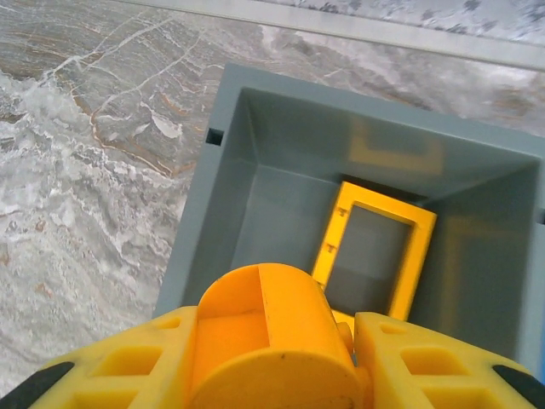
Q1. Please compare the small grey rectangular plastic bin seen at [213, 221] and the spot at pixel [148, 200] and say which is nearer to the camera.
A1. The small grey rectangular plastic bin seen at [213, 221] is the nearer one.

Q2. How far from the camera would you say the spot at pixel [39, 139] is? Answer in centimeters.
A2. About 26.1 centimeters.

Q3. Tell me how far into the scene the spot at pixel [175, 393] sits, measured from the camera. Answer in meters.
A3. That's 0.064 meters.

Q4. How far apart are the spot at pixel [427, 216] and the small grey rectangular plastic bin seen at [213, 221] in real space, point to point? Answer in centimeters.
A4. roughly 14.1 centimeters

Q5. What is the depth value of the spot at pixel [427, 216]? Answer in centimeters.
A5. 21.5 centimeters from the camera.

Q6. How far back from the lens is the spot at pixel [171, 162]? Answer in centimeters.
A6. I'd say 25.8 centimeters.

